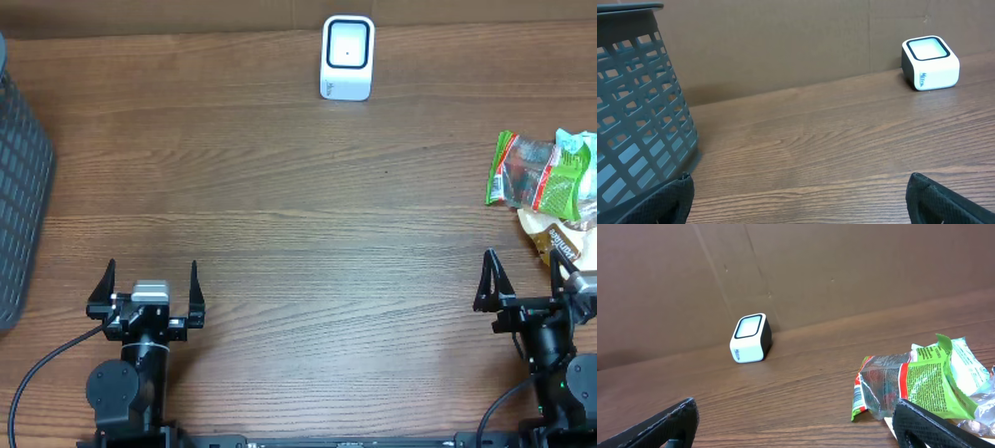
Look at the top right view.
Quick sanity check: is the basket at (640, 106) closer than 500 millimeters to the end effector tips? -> Yep.
